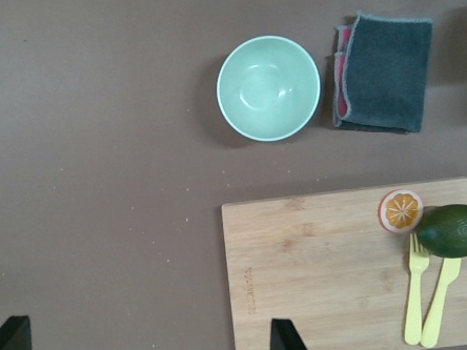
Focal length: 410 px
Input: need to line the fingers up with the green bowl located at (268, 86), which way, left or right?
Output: That's right.
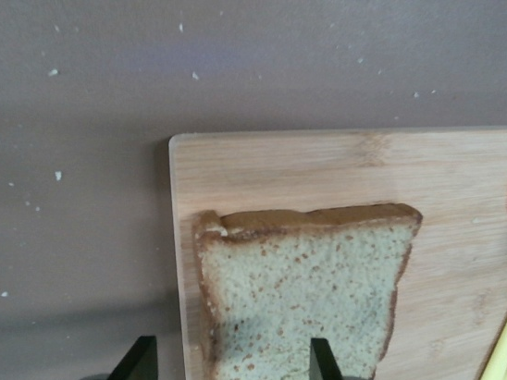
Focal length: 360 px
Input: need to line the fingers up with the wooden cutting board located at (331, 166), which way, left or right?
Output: That's right.
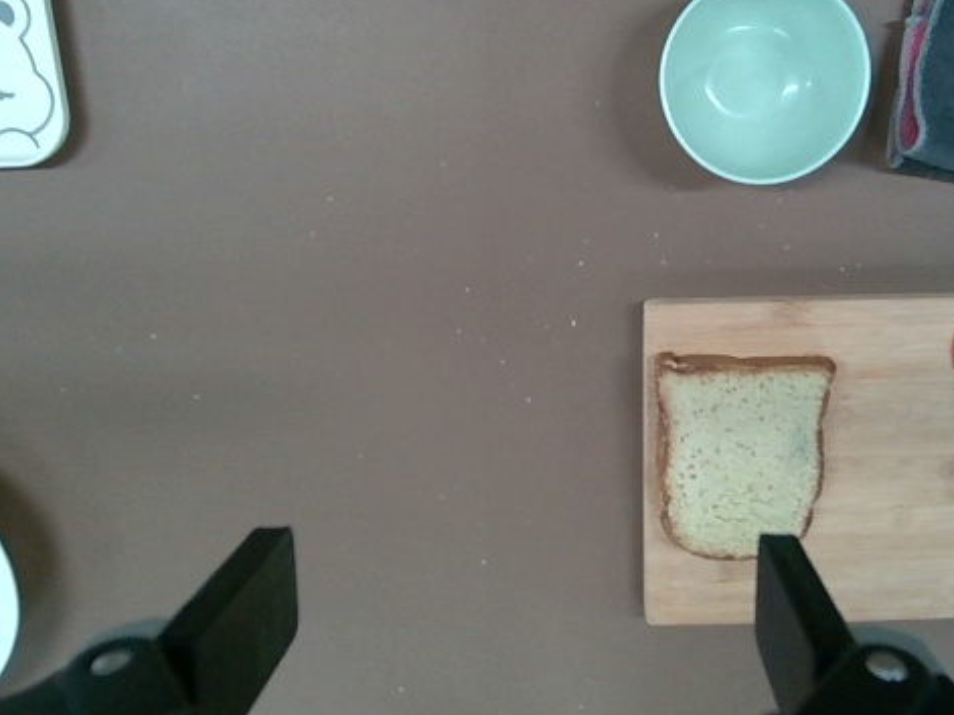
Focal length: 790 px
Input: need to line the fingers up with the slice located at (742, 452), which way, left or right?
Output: That's right.
